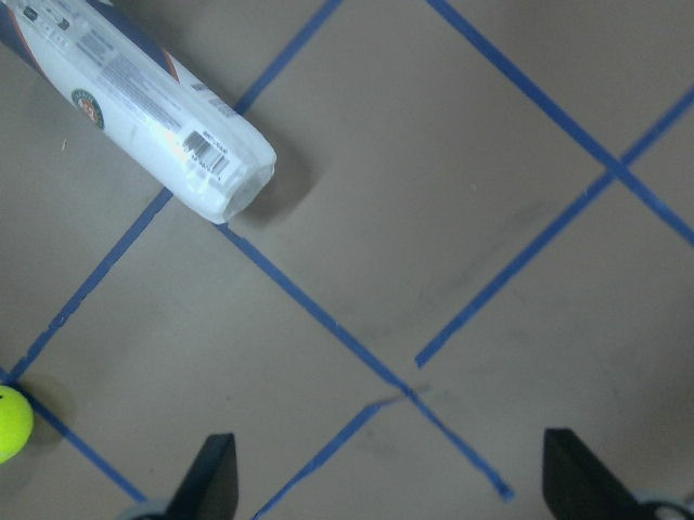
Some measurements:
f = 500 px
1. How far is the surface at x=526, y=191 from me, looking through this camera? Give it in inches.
Its depth is about 15.2 in.
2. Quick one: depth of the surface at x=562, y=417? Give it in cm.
Looks like 40.4 cm.
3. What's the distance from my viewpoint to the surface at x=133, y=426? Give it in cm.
43.7 cm or so.
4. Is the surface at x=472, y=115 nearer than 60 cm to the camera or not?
yes
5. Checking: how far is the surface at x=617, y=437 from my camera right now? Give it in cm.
Approximately 40.2 cm.
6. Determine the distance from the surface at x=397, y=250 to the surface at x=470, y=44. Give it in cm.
16.5 cm or so.
